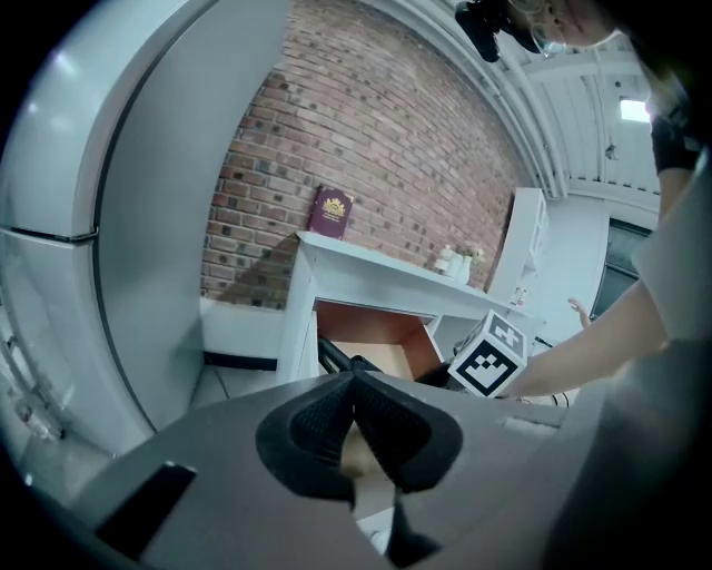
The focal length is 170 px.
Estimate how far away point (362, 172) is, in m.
0.716
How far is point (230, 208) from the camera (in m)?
0.565
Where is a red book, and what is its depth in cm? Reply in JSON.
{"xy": [332, 205], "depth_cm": 67.3}
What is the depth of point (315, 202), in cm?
65.5
